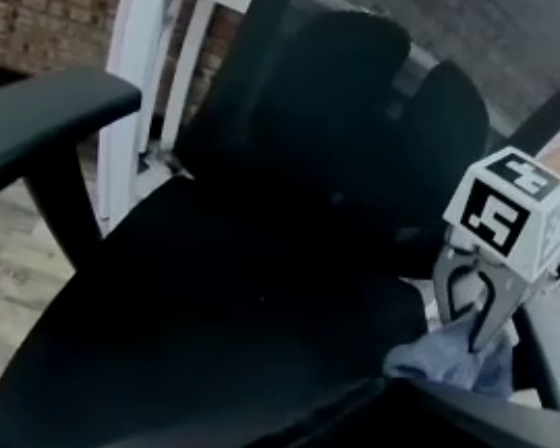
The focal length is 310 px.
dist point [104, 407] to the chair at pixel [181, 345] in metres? Roughly 0.10 m.
